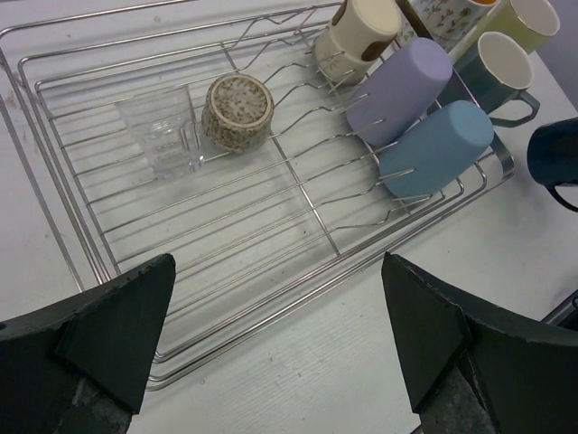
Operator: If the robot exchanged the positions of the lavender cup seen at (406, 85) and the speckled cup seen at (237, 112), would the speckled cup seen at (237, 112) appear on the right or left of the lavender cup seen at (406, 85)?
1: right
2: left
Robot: 1
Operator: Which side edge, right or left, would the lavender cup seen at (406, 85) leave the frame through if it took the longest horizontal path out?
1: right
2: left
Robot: 2
